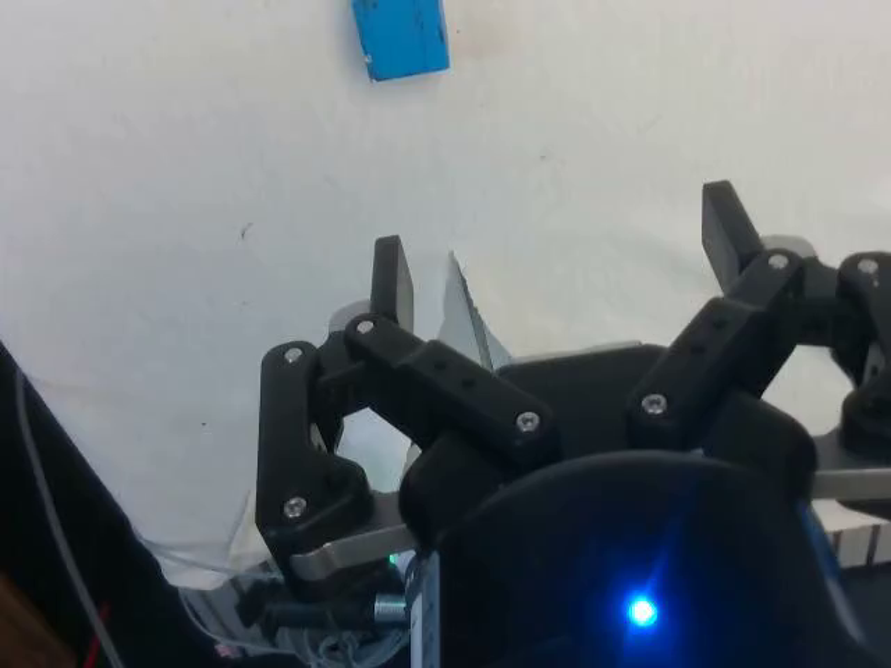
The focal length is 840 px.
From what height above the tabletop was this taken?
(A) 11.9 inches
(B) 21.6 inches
(B) 21.6 inches
